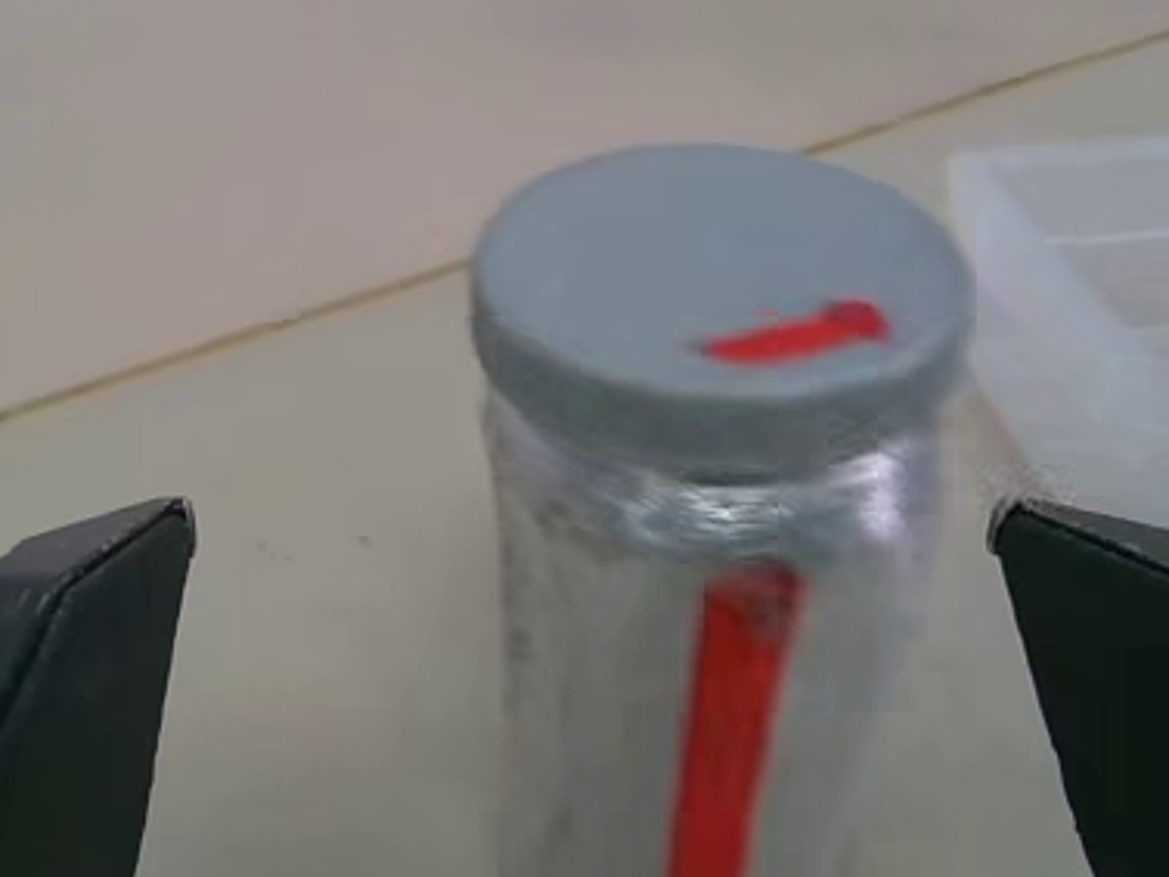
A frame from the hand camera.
Width across the grey ribbed lid @ 637,261, please.
A. 5 centimetres
B. 1 centimetre
C. 3 centimetres
A.
Estimate the distance from the camera to the grey ribbed lid @ 637,261.
A. 39 centimetres
B. 22 centimetres
C. 13 centimetres
C.
Guess how far the silver cylindrical jar @ 717,326 is from the lens.
A. 12 centimetres
B. 7 centimetres
C. 4 centimetres
D. 2 centimetres
A.
